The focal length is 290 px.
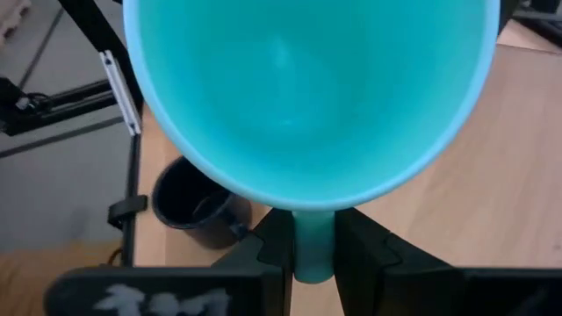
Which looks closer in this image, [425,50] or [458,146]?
[425,50]

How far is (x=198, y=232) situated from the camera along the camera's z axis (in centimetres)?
30.7

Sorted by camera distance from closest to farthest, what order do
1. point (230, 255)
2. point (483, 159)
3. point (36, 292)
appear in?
point (230, 255)
point (483, 159)
point (36, 292)

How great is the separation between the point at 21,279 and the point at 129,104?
1.557ft

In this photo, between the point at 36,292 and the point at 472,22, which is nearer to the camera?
the point at 472,22

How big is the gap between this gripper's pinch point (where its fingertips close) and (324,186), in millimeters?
31

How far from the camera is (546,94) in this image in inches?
9.48

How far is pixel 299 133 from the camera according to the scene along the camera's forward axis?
125 mm

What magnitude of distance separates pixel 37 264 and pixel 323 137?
80.9 centimetres

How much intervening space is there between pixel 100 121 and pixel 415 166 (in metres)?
2.254

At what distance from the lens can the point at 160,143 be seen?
1.619 ft

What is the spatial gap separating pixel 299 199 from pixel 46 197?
80.64 inches

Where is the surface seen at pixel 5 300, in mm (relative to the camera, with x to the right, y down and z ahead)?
(-574, 292, 586)

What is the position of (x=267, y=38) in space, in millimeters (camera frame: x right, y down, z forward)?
(-7, -53, 123)

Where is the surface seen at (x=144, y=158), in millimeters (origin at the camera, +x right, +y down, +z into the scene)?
(-234, -2, 479)

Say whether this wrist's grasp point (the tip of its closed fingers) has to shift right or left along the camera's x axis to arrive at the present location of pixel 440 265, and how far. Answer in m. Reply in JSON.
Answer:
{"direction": "right", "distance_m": 0.021}

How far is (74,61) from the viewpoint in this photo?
2.413m

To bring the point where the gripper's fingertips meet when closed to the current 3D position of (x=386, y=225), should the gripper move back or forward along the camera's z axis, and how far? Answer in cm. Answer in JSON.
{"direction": "forward", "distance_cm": 9.1}

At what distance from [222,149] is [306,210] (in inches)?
1.14

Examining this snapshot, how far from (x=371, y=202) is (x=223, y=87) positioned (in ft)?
0.489

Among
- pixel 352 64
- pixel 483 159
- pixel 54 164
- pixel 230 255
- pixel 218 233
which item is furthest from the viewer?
pixel 54 164

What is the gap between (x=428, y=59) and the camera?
0.086 meters

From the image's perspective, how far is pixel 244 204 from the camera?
0.351 meters

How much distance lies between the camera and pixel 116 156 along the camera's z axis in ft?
5.524

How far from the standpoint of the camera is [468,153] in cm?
22.2

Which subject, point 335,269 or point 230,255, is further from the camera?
point 335,269

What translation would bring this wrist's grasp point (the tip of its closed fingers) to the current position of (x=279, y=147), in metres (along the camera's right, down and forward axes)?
(-0.012, -0.024, 0.004)
